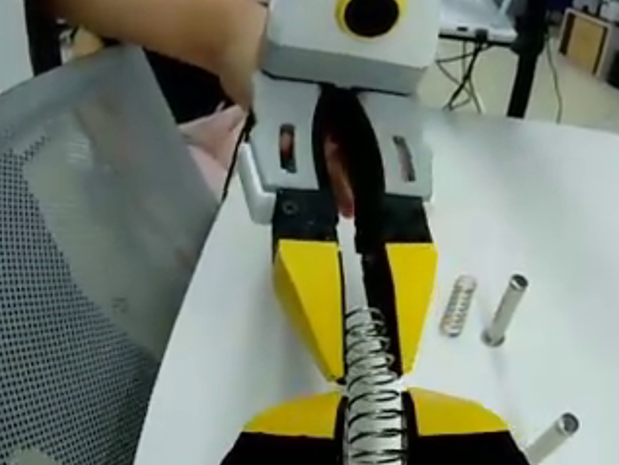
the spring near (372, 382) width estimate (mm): 17
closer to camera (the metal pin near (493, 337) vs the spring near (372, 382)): spring
